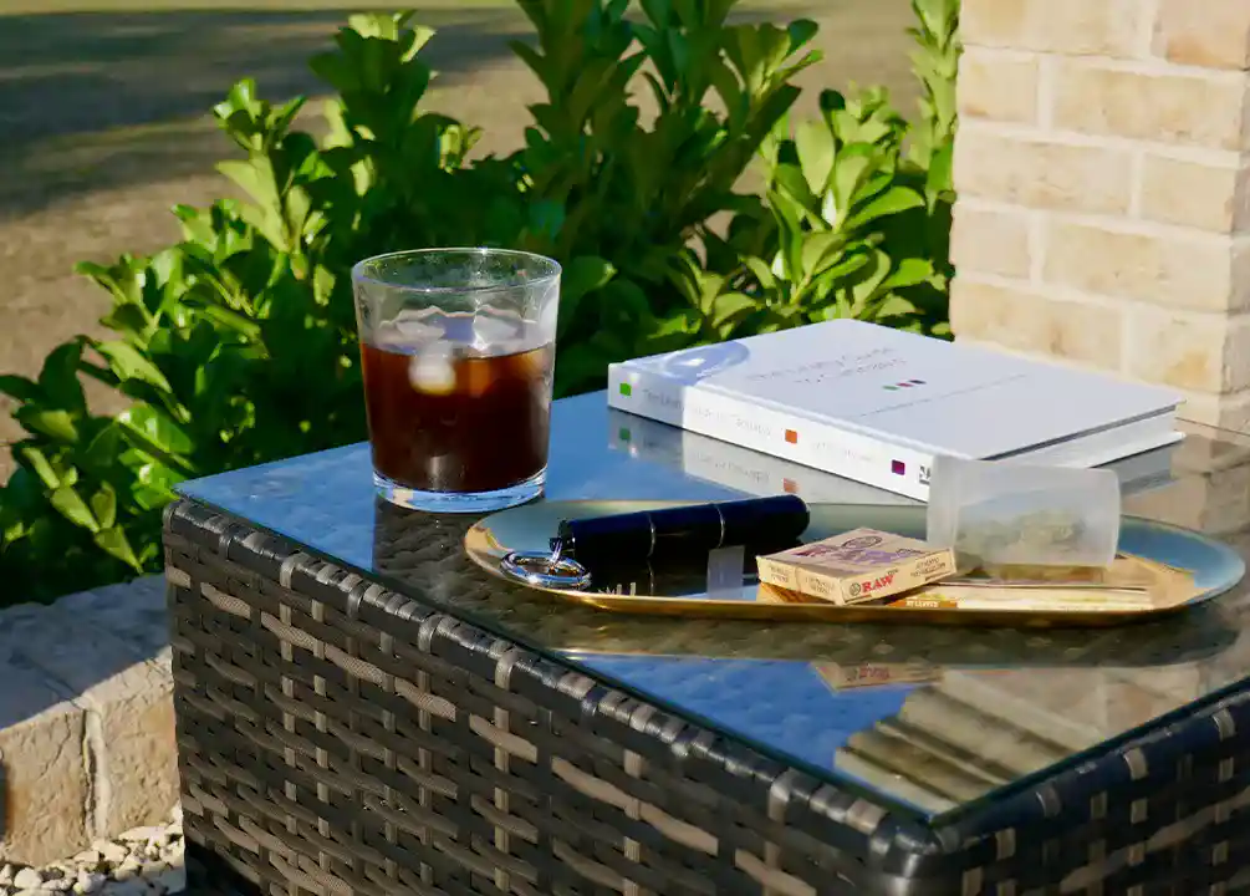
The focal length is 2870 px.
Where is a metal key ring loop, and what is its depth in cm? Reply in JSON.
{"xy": [545, 570], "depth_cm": 94.3}
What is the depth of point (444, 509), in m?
1.017
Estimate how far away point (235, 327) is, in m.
1.555
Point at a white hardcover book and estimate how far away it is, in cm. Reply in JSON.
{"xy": [893, 401], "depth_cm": 108.8}
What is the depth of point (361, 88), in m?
1.587
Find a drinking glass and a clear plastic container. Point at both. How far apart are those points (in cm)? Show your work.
Drinking glass: pixel (458, 375), depth ~ 99.5 cm
Clear plastic container: pixel (1024, 512), depth ~ 93.9 cm
Gap across the image ~ 19.4 cm
Depth gap = 99.5 - 93.9 = 5.6 cm
Distance = sqrt(gap across the image**2 + depth gap**2) = sqrt(19.4**2 + 5.6**2) = 20.2 cm
